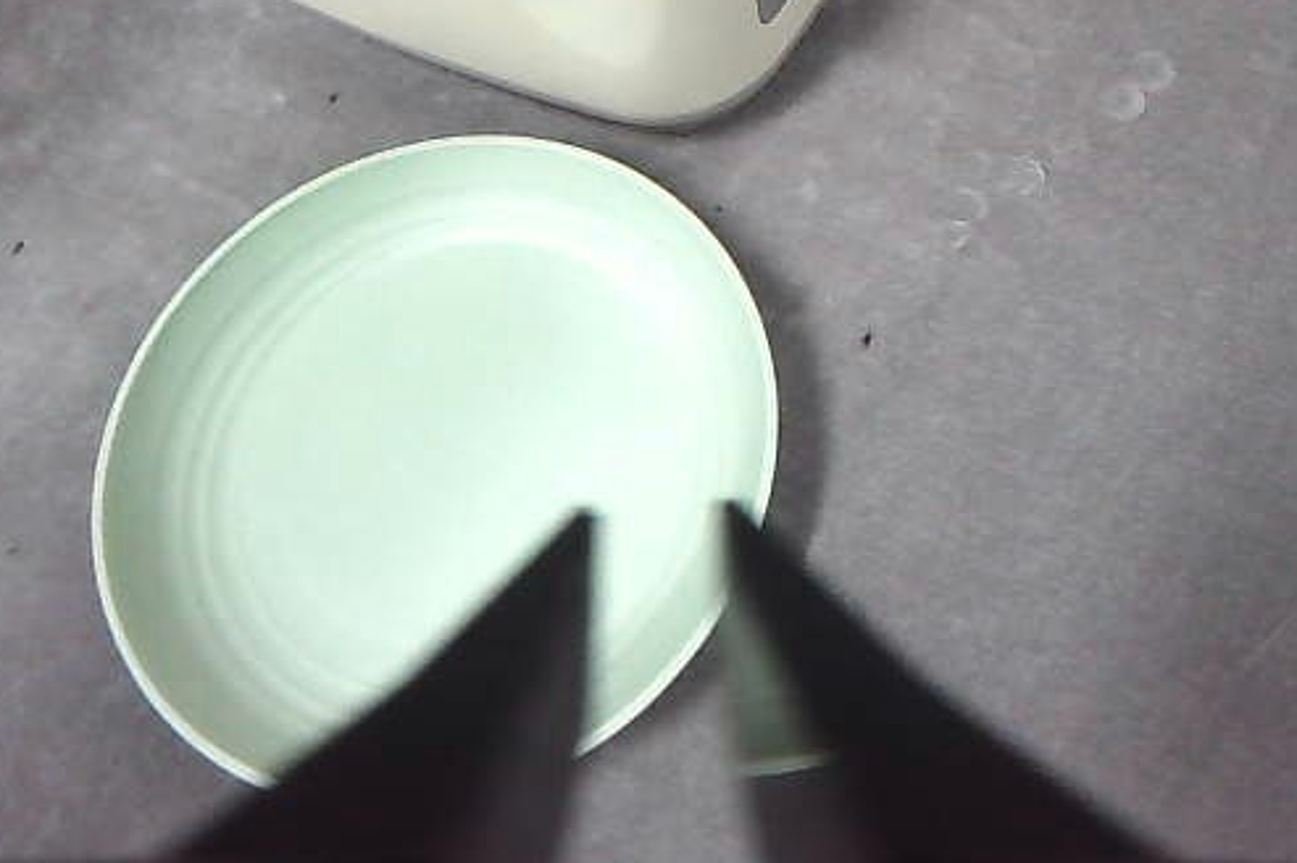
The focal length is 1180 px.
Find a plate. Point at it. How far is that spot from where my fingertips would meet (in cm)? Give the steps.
Where the fingertips would meet: at (664, 541), depth ≈ 12.3 cm
Plate: at (466, 340), depth ≈ 37.7 cm
Ahead = object depth − fingertip depth = 37.7 − 12.3 = 25.4 cm
Right of the fingertips ≈ -6.1 cm
Down from the fingertips ≈ -0.3 cm
Distance = √(ahead² + right² + down²) = √(25.4² + (-6.1)² + (-0.3)²) = 26.1 cm
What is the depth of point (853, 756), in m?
0.07
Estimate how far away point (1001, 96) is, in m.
0.40
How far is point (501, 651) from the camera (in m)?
0.09
